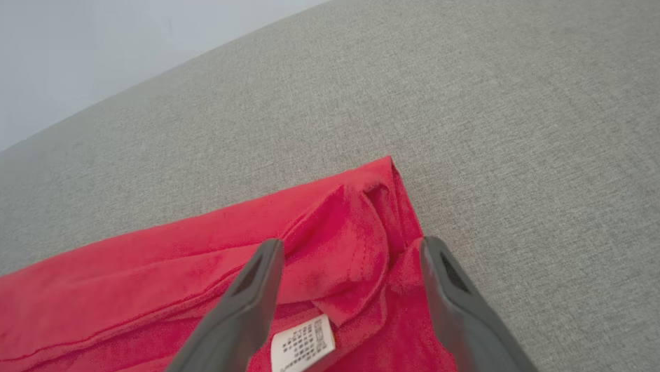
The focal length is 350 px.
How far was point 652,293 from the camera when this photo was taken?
113mm

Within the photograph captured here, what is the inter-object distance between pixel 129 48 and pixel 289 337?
56.1 centimetres

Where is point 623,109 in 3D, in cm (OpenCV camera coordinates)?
(15.0, -4.0, 16.7)

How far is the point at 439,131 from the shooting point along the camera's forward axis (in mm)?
195

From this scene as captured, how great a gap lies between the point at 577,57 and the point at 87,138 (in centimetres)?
39.1

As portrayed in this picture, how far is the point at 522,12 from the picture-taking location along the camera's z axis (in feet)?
0.818

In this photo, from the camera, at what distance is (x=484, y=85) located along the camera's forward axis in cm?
20.7

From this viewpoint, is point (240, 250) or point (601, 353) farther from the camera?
point (240, 250)

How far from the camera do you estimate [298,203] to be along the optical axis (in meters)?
0.181

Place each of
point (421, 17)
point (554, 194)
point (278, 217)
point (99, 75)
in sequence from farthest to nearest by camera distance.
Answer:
point (99, 75), point (421, 17), point (278, 217), point (554, 194)

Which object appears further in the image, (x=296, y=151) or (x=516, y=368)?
(x=296, y=151)

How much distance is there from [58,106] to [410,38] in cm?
57.8

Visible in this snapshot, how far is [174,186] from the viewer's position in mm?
238

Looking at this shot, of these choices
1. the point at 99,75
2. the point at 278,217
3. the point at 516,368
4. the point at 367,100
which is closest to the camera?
the point at 516,368

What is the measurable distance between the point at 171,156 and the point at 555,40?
26.8 cm

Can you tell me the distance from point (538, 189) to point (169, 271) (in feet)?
0.605

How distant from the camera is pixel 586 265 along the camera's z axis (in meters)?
0.127

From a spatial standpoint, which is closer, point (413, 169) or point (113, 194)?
point (413, 169)

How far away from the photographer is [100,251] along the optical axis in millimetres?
205

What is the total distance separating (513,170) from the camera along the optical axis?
0.164m

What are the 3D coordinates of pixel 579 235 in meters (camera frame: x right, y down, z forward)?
(0.106, 0.020, 0.135)

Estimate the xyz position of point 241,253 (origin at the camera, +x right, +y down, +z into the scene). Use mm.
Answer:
(-43, 33, 170)

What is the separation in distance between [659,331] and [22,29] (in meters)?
0.722
